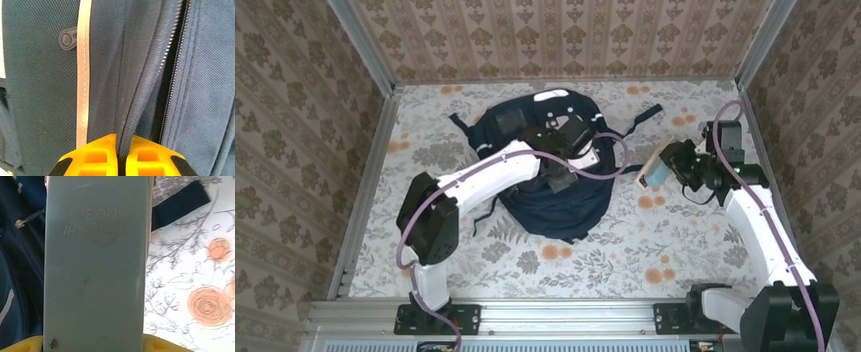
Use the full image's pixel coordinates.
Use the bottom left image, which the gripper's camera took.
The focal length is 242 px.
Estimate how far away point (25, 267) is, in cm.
30.8
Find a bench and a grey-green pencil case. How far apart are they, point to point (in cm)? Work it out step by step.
Bench: pixel (233, 232), depth: about 21.0 cm
Grey-green pencil case: pixel (94, 250), depth: about 7.1 cm
Gap in the image plane: about 12.8 cm
Depth gap = 21.0 - 7.1 = 13.9 cm
Total distance = sqrt(gap in the image plane^2 + depth gap^2) = sqrt(12.8^2 + 13.9^2) = 18.9 cm
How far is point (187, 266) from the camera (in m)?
0.239
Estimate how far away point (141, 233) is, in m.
0.070
